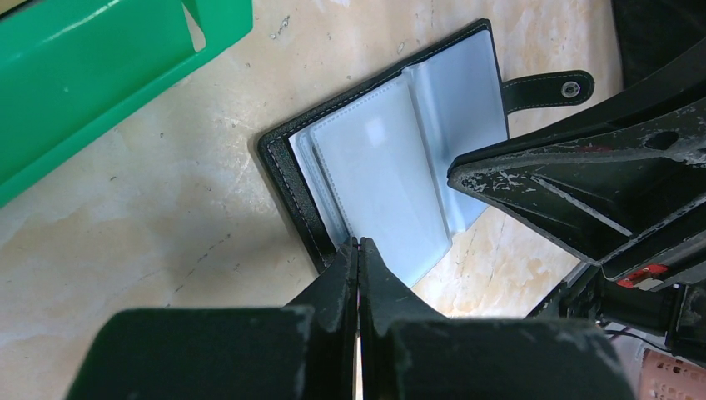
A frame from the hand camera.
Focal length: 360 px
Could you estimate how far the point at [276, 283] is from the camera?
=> 142 mm.
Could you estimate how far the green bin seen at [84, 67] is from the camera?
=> 63 mm.
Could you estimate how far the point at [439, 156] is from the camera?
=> 182 mm.
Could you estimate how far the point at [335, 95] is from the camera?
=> 147 mm.
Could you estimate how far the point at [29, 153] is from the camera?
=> 64 mm.
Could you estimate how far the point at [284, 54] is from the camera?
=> 130 mm.
